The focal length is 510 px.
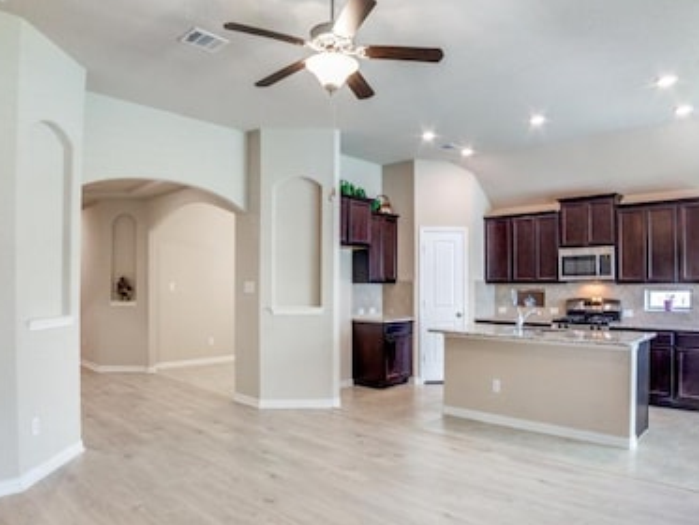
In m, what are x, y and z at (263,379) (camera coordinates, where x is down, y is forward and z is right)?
(1.32, 5.68, -0.95)

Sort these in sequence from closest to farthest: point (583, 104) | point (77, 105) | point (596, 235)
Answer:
1. point (77, 105)
2. point (583, 104)
3. point (596, 235)

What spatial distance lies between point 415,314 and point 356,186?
1.98 meters

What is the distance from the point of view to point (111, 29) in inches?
142

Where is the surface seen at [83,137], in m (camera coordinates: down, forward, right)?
(-1.06, 4.51, -2.27)

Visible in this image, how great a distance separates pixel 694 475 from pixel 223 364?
23.0 ft

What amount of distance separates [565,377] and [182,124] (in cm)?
449

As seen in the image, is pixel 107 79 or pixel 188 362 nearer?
pixel 107 79

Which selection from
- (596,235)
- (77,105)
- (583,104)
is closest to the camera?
(77,105)

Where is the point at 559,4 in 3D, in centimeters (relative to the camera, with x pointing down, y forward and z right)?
(-159, 321, 131)

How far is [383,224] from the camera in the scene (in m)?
7.19

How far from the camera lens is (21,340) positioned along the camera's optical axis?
3.51m

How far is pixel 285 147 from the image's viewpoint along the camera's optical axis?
580cm

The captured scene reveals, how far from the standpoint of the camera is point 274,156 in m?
5.79

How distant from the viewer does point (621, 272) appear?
20.6 feet

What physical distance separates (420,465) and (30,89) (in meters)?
3.88

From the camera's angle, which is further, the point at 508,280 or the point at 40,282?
the point at 508,280

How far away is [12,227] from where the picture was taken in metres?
3.48

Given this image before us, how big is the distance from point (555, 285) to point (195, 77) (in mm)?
5308

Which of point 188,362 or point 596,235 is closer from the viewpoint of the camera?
point 596,235

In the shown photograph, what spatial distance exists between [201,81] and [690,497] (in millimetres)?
4801

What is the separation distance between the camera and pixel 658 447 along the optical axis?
4241 millimetres

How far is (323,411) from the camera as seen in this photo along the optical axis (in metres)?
5.53
